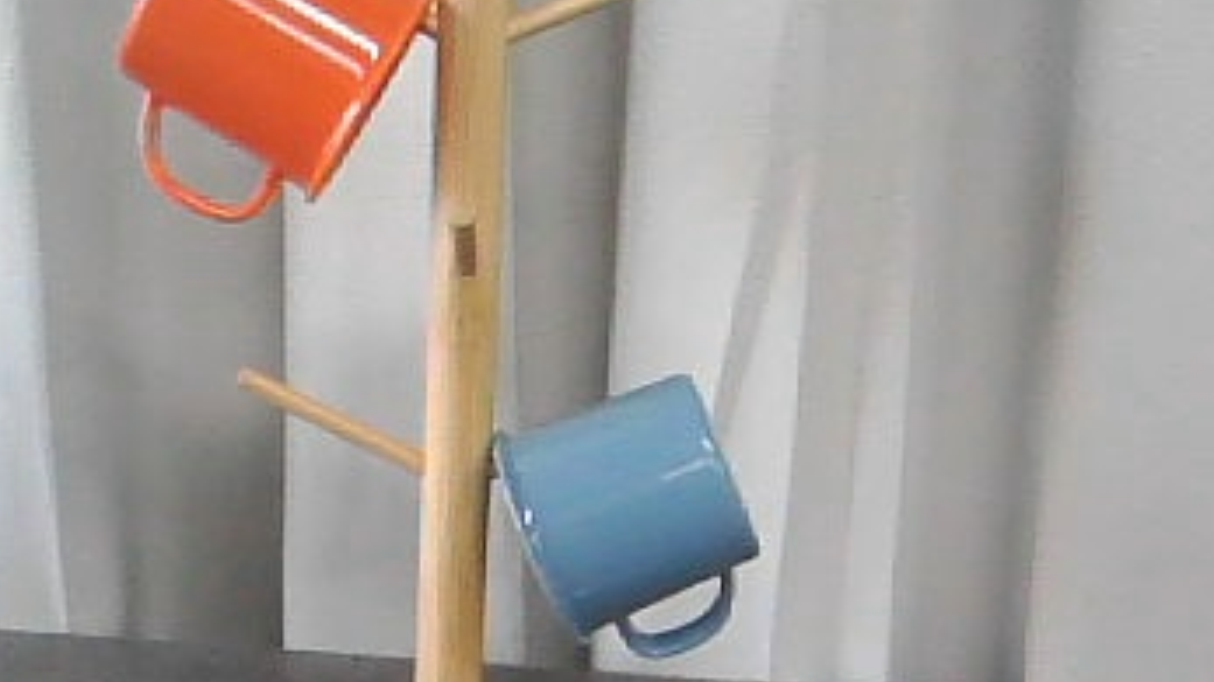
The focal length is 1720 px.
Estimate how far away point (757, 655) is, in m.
0.731
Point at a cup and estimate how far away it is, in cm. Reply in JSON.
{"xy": [271, 29], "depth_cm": 48.9}
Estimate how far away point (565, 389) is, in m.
0.732
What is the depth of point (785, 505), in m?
0.706
